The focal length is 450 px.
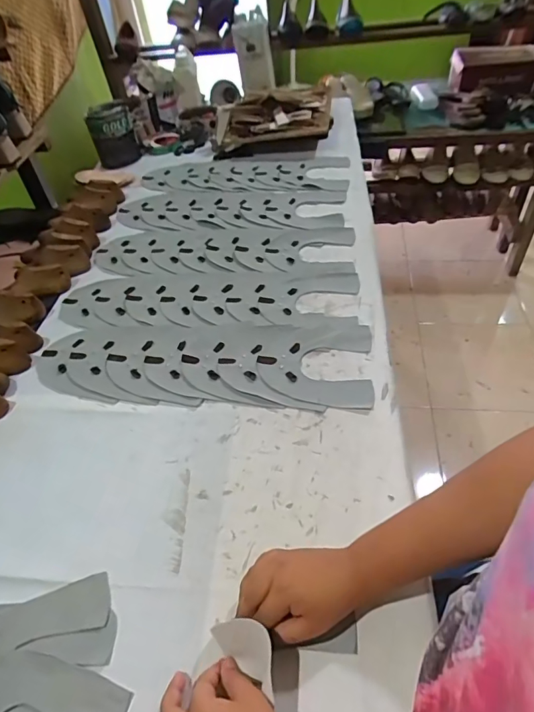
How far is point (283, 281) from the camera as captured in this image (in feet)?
2.555

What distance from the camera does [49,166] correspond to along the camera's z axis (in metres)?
1.524

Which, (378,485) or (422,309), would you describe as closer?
(378,485)

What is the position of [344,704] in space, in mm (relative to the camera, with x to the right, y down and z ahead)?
(67, 303, 387)

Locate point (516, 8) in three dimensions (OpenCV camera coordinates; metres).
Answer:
(0.702, -0.977, 1.250)

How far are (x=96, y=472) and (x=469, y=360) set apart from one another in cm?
142.8

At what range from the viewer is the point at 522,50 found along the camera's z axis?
1.436 metres

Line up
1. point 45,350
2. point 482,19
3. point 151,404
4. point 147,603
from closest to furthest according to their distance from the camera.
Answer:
point 147,603 < point 151,404 < point 45,350 < point 482,19

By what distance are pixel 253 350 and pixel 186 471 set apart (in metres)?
0.212

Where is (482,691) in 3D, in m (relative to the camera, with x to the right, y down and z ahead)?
(0.106, 0.166, 0.220)

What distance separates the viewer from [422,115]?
1491 millimetres

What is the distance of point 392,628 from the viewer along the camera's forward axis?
416mm

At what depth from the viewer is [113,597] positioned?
462 mm

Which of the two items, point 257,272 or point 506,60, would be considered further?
point 506,60

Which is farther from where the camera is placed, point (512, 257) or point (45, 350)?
point (512, 257)

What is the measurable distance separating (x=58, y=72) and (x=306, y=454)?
6.587 feet

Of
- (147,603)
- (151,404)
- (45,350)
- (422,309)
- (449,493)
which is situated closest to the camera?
(449,493)

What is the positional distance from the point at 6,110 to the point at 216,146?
1.613 ft

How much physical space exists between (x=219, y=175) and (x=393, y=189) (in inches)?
36.14

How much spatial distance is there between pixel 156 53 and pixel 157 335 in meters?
1.325

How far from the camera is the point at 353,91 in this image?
1.560 meters

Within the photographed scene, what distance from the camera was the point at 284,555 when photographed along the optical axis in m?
0.435

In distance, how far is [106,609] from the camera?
45.5 centimetres
